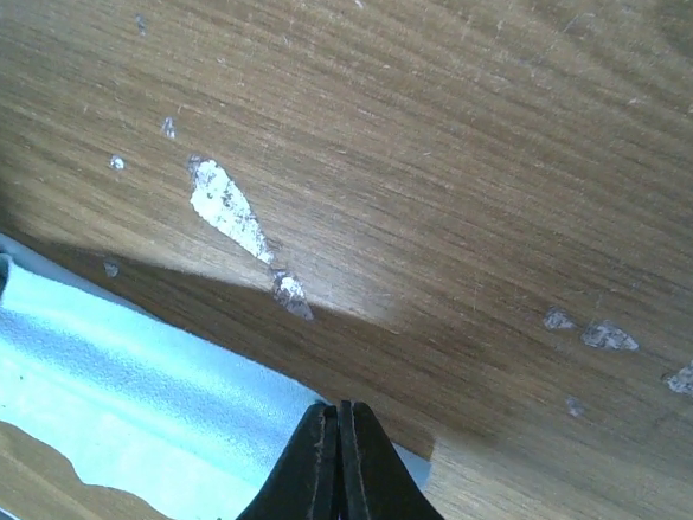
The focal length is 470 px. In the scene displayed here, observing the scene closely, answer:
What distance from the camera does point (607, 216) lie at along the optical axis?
9.0 cm

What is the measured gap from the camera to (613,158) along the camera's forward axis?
8.8 centimetres

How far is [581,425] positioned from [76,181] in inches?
5.35

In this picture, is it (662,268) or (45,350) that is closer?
(662,268)

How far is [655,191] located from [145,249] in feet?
0.38

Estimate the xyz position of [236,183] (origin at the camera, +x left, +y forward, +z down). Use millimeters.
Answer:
(26, 109, -18)

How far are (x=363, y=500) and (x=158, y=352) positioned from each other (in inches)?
3.07

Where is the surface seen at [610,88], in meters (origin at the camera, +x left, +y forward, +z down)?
(-0.048, 0.086, -0.031)

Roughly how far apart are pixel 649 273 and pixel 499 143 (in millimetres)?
38

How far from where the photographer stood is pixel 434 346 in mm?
104

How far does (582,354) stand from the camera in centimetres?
9.6

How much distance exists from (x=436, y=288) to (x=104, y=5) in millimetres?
102

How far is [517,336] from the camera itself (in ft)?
0.33

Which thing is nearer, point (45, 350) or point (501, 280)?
point (501, 280)

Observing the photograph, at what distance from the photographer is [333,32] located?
0.10 metres

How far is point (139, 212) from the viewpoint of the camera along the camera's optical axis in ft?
0.39

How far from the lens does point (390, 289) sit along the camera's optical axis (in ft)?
0.34

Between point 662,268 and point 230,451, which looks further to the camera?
point 230,451

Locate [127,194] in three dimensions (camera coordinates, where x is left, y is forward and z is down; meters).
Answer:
(0.056, 0.117, -0.017)

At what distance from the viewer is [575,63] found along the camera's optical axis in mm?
86

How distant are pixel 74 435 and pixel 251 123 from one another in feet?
0.36
